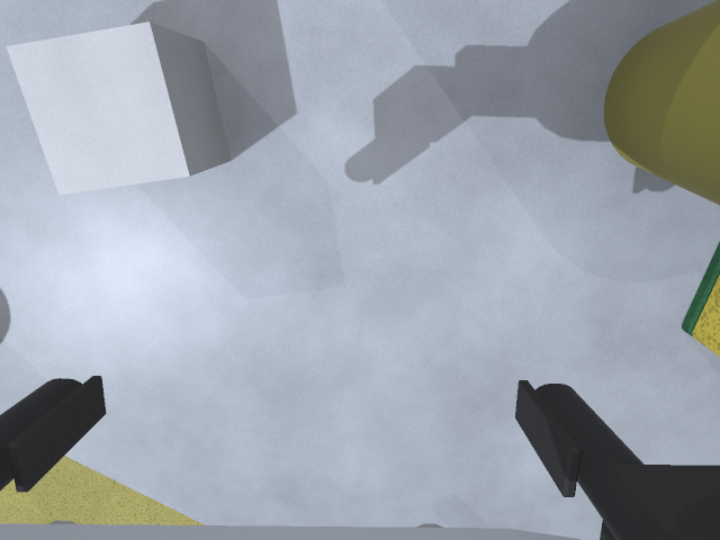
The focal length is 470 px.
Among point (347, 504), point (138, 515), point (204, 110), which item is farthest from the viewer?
point (138, 515)

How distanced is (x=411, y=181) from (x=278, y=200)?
52 millimetres

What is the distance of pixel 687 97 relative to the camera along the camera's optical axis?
0.112 metres

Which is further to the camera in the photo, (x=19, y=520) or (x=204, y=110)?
(x=19, y=520)

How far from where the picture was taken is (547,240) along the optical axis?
0.182m

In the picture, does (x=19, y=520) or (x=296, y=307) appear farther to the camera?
(x=19, y=520)

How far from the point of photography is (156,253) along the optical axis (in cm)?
18.9

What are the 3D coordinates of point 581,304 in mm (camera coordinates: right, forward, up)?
(90, 190, -14)

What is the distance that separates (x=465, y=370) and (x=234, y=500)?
0.433 ft

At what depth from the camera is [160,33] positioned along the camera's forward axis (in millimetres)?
129

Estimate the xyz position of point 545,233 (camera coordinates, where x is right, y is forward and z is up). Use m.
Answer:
(0.072, 0.181, 0.014)

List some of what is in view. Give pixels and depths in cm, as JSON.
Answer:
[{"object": "cube", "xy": [122, 106], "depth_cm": 13.1}]

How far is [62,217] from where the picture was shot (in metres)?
0.186

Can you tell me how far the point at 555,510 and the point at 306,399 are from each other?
0.133 m

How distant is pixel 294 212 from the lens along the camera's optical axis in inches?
7.15

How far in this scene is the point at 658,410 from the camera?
0.205m

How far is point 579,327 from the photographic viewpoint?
0.635 feet

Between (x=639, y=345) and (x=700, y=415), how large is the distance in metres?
0.047
